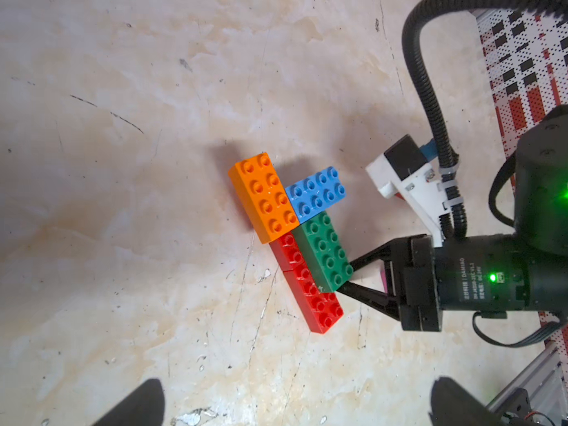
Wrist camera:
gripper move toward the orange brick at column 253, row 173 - left 3.4 cm; up 3.3 cm; forward 15.2 cm
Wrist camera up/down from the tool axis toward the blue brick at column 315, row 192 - up
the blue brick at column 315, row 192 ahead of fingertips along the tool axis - 17.7 cm
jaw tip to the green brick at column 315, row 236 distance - 15.5 cm
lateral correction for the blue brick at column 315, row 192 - right 1.7 cm
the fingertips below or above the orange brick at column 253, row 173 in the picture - below
